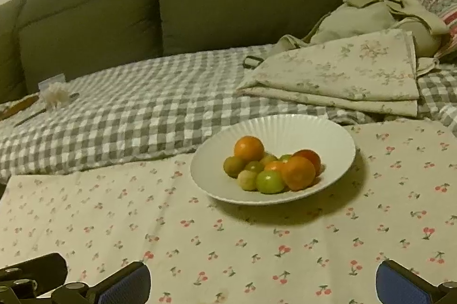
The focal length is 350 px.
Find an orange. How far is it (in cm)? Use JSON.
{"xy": [249, 147], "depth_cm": 46.2}
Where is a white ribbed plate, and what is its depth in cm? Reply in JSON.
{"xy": [282, 134], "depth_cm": 51.2}
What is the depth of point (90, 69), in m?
0.995
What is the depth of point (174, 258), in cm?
36.9
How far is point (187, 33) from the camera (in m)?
0.957
